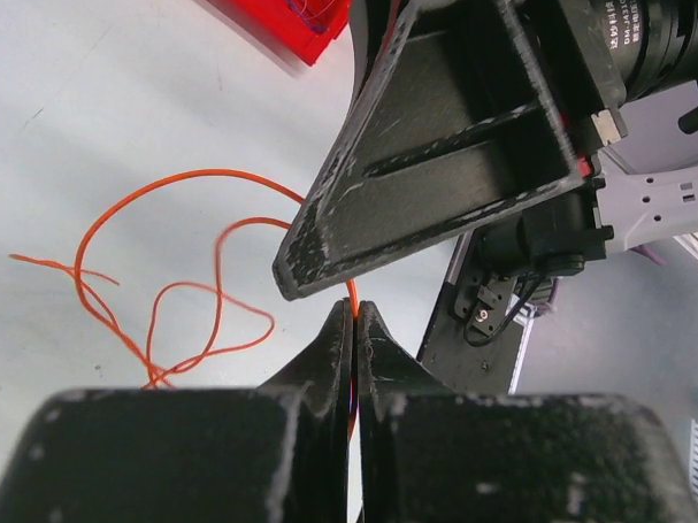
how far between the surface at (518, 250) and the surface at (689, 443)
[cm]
Roughly 44.1 cm.
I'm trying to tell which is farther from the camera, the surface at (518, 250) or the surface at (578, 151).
My answer is the surface at (518, 250).
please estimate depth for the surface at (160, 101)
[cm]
Around 40.2 cm.
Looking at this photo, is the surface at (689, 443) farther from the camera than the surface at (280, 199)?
yes
